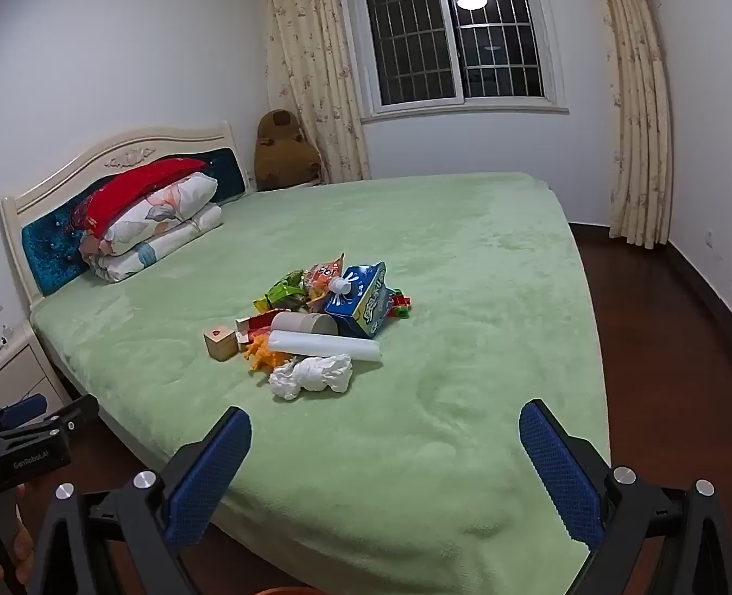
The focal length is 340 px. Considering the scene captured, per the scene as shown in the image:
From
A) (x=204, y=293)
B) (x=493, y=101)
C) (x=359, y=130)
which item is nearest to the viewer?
(x=204, y=293)

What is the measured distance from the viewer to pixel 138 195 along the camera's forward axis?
1.132 m

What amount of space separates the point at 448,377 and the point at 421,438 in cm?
8.1

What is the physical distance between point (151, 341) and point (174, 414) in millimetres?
248

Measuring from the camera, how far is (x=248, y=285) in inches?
26.89

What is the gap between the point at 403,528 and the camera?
0.198m

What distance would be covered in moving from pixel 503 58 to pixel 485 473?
274.6 centimetres

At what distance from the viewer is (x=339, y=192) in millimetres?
1652

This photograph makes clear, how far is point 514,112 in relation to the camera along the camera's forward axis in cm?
188.0

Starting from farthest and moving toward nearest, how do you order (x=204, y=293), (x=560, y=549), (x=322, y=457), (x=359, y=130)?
(x=359, y=130), (x=204, y=293), (x=322, y=457), (x=560, y=549)

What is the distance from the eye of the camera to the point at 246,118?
7.607 feet

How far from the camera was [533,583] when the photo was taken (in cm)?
15.1

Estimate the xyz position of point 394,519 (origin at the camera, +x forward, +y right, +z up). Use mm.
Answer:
(205, 19, -161)

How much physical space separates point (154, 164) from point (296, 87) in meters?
1.603

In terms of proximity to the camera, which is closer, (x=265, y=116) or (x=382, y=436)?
(x=382, y=436)

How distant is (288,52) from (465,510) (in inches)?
120.37

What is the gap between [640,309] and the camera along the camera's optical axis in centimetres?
117.5

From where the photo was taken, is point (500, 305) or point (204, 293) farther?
point (204, 293)

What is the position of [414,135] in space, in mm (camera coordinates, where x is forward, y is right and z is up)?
(2277, 346, 1220)

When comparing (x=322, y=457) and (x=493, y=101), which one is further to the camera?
(x=493, y=101)

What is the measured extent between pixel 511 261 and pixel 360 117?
223.8 cm

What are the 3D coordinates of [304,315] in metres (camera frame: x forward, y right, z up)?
(0.402, -0.074, -0.022)

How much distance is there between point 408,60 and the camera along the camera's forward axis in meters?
2.207
